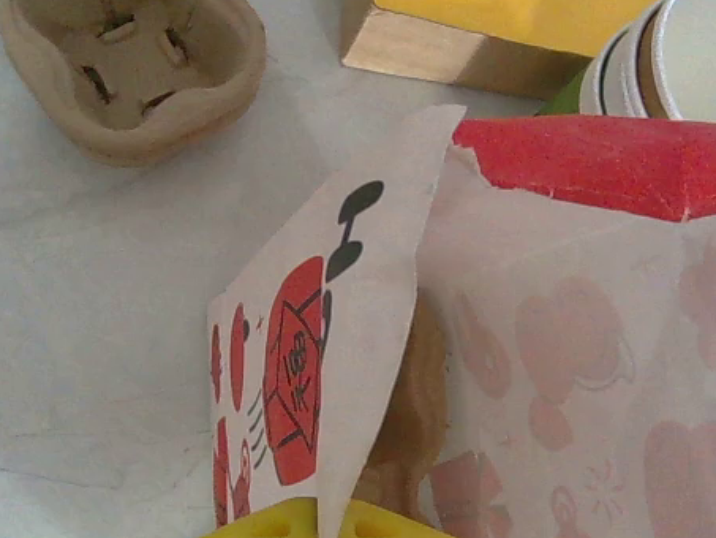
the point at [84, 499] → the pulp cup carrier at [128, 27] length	23.6 centimetres
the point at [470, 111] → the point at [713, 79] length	14.3 centimetres
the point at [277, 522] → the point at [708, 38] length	27.6 centimetres
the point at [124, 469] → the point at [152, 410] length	3.1 centimetres
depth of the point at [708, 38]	26.9 centimetres
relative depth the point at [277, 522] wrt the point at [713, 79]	-19.3 centimetres
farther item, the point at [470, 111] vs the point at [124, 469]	the point at [470, 111]
